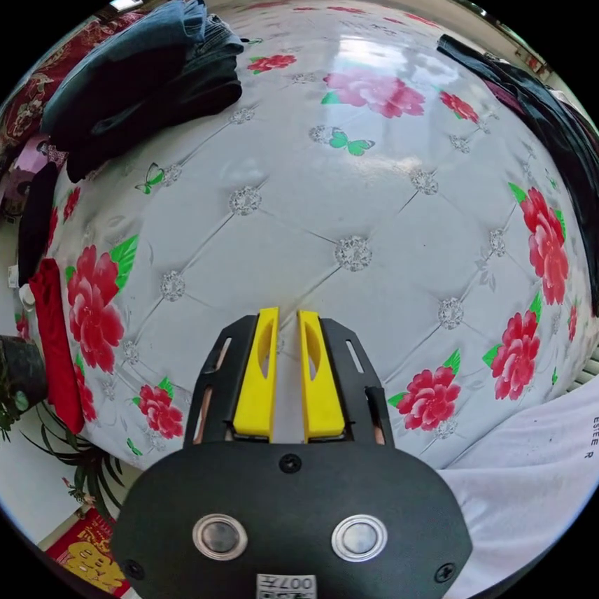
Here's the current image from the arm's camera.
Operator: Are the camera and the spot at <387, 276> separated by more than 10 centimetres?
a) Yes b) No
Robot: a
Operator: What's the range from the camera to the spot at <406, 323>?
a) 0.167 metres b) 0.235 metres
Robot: a
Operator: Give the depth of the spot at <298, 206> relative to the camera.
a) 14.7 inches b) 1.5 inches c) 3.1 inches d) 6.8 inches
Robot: d
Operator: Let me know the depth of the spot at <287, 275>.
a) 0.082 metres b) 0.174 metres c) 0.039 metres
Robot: b
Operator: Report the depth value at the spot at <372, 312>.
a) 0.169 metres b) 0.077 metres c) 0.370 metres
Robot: a
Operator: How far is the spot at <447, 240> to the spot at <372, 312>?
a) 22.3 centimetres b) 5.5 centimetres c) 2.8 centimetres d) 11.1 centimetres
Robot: d
